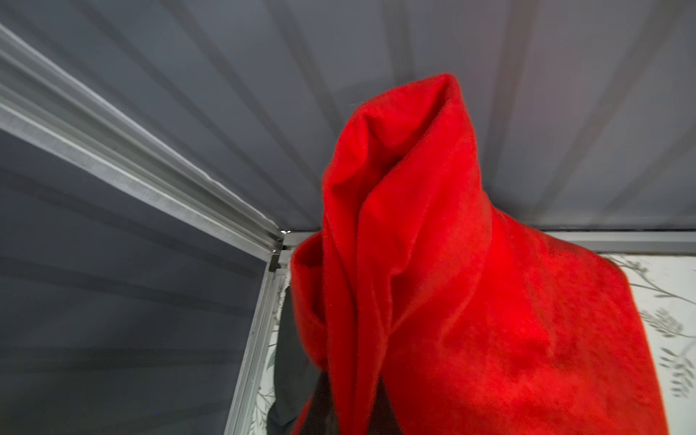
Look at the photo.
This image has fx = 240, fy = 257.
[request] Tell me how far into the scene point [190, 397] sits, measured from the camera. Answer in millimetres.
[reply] approximately 308 millimetres
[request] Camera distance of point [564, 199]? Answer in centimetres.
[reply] approximately 23.2 centimetres
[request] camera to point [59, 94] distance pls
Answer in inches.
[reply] approximately 7.4 inches
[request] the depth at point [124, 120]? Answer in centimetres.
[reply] approximately 21.9 centimetres
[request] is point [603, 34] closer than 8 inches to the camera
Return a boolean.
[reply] true
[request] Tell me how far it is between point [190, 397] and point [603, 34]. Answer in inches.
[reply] approximately 18.7 inches
